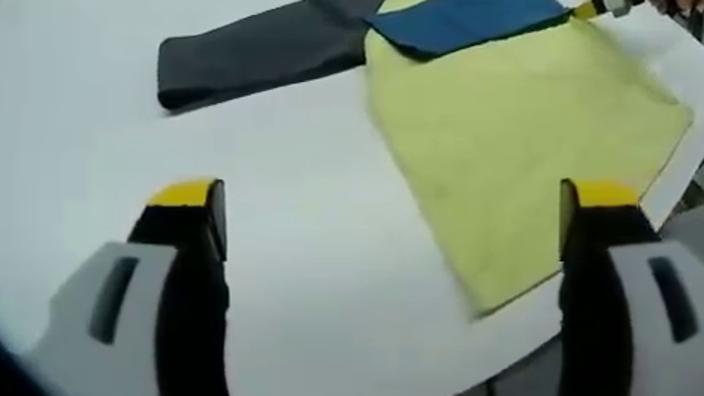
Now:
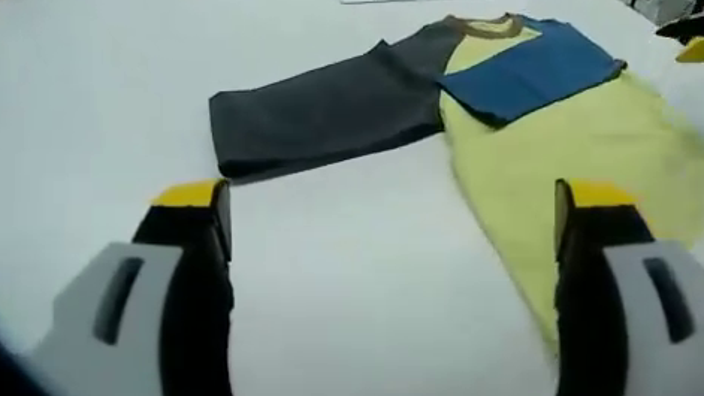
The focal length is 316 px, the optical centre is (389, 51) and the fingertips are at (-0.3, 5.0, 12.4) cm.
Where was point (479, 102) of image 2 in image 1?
[404, 38]
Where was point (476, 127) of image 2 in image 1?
[399, 61]
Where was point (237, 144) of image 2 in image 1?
[176, 78]
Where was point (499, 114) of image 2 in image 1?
[424, 48]
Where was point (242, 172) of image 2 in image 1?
[180, 102]
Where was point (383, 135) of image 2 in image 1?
[307, 65]
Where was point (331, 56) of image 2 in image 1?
[273, 3]
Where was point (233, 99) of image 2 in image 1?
[179, 43]
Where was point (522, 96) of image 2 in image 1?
[453, 34]
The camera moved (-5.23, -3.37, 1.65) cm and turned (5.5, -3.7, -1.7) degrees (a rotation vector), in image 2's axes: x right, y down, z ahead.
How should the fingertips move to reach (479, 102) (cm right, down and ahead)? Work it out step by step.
Match in image 1: (404, 38)
Lens distortion: small
Corrected for the turn = (404, 38) rotated by (-5.5, 3.7, 1.7) degrees = (425, 69)
Parallax in x = 425 - 479 = -54 px
Pixels from centre = 425 - 389 = 36 px
Depth = (focal length * move right - pixels from centre * move ahead) / parallax = (316 * (-5.23) - 36 * 1.65) / (-54) = (-1652.68 - 59.4) / (-54) = -1712.08 / (-54) = 31.7 cm
Right of the camera ~ 9.3 cm
Down from the camera ~ 5.3 cm
From the fingertips = (right, down, depth) - fingertips = (9.3, 5.3, 31.7) - (-0.3, 5.0, 12.4) = (9.6, 0.3, 19.3) cm
Between the fingers? no
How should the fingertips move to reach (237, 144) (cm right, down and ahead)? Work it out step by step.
Match in image 1: (176, 78)
Lens distortion: too large to triangulate
Depth ~ 23.6 cm
Right of the camera ~ -12.8 cm
Down from the camera ~ 7.9 cm
From the fingertips = (right, down, depth) - fingertips = (-12.8, 7.9, 23.6) - (-0.3, 5.0, 12.4) = (-12.5, 2.9, 11.2) cm
Between the fingers? no
